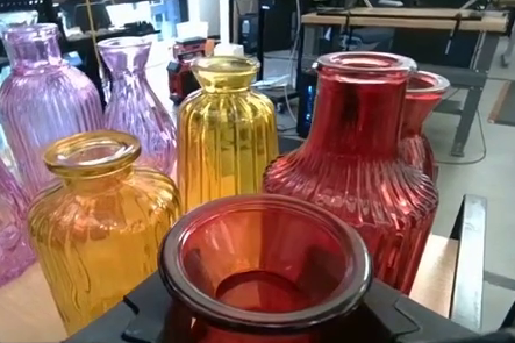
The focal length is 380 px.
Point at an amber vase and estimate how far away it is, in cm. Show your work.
Pixel: (101, 218)
Edge pixels: (35, 249), (176, 193)
Size in the image = sqrt((176 - 35)^2 + (249 - 193)^2) = 152 px
Physical size ≈ 5.8 cm
Depth = focal length * physical size / size in the image = 380 * 5.8 / 152 = 14.5 cm
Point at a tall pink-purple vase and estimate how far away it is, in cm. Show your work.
Pixel: (50, 109)
Edge pixels: (0, 119), (94, 87)
Size in the image = sqrt((94 - 0)^2 + (119 - 87)^2) = 99 px
Physical size ≈ 6.1 cm
Depth = focal length * physical size / size in the image = 380 * 6.1 / 99 = 23.4 cm
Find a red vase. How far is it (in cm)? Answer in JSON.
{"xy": [264, 261], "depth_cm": 9.6}
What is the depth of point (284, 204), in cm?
9.1
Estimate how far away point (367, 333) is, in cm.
6.8
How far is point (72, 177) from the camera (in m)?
0.134
